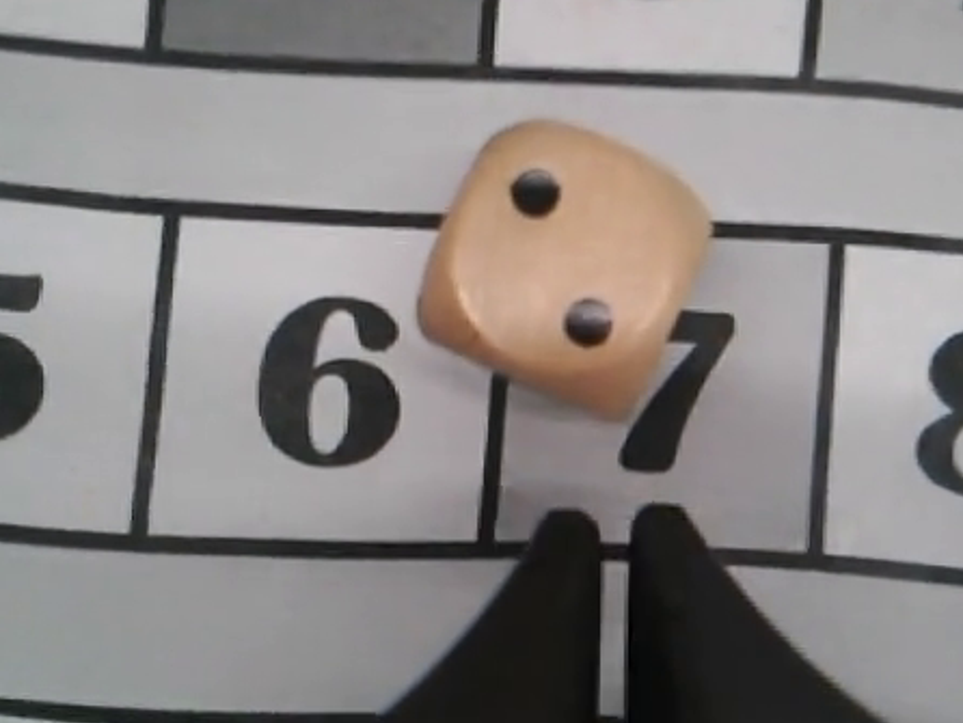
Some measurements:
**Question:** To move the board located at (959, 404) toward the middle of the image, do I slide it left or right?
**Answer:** Left

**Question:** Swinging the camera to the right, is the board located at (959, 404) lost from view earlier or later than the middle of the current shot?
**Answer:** Later

